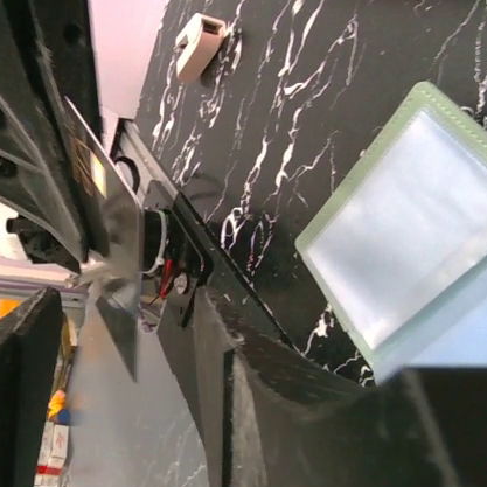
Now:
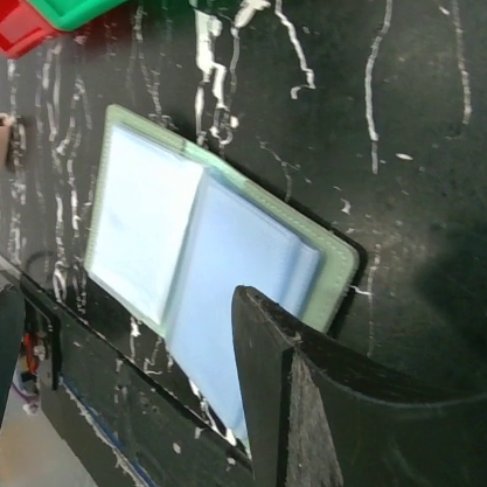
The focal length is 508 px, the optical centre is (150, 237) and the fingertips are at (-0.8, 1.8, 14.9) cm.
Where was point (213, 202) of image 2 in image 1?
out of view
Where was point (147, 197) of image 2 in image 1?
[429, 211]
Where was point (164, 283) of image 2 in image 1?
[404, 310]
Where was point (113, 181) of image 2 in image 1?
[387, 175]
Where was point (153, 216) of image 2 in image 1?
[426, 234]
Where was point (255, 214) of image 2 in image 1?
out of view
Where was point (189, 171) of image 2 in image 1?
out of view
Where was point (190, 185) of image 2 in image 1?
out of view
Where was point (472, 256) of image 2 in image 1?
out of view
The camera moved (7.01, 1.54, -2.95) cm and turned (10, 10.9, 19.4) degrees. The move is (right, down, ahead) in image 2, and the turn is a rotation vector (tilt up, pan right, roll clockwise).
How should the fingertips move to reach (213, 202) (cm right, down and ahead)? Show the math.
Match in image 1: out of view, so can't triangulate
Depth: about 21.2 cm
Right of the camera = (x - centre x) * depth / focal length = (213 - 150) * 21.2 / 508 = 2.6 cm
Down from the camera = (y - centre y) * depth / focal length = (202 - 237) * 21.2 / 508 = -1.5 cm
Offset = (right, down, depth) - fingertips = (2.6, -1.5, 21.2) - (-0.8, 1.8, 14.9) = (3.4, -3.3, 6.3) cm
Between the fingers? no
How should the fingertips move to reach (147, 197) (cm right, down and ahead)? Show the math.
Match in image 1: (429, 211)
Lens distortion: small
With the camera's turn undone = (429, 211) rotated by (-10, -10.9, -19.4) degrees = (306, 229)
Parallax in x = 306 - 147 = 159 px
Pixels from centre = 306 - 150 = 156 px
Depth = (focal length * move right - pixels from centre * move ahead) / parallax = (508 * 7.01 - 156 * (-2.95)) / 159 = (3561.08 - (-460.2)) / 159 = 4021.28 / 159 = 25.3 cm
Right of the camera = (x - centre x) * depth / focal length = (147 - 150) * 25.3 / 508 = -0.1 cm
Down from the camera = (y - centre y) * depth / focal length = (197 - 237) * 25.3 / 508 = -2.0 cm
Offset = (right, down, depth) - fingertips = (-0.1, -2.0, 25.3) - (-0.8, 1.8, 14.9) = (0.7, -3.8, 10.4) cm
Between the fingers? no
